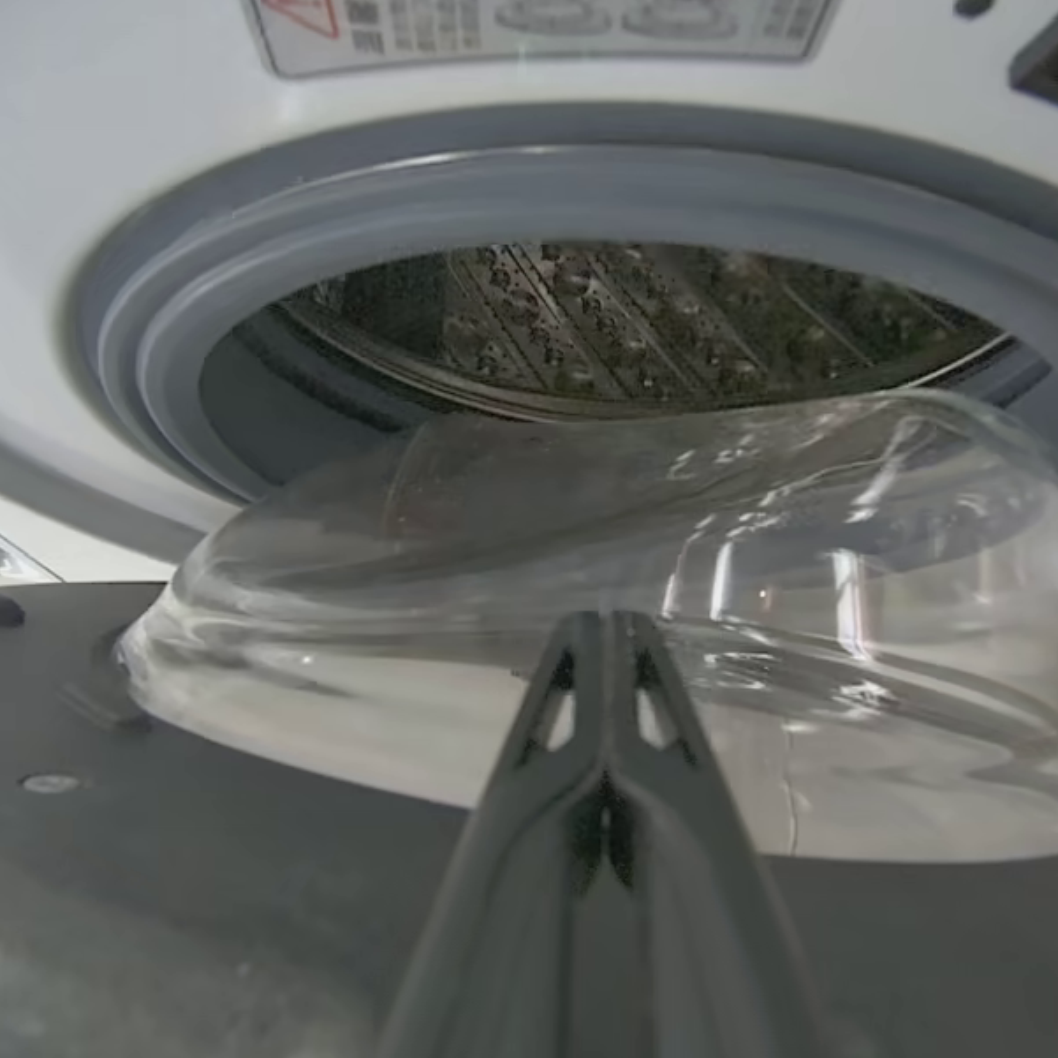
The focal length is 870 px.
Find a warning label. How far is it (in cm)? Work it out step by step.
Position in the image: (344, 13)
Edge pixels: (256, 20), (824, 20)
Apparent size = 824 - 256 = 568 px
True size ~ 8.3 cm
Depth = focal length * true size / apparent size = 870 * 8.3 / 568 = 12.7 cm
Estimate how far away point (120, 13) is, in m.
0.126
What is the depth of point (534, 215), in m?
0.168
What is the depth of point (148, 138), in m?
0.153
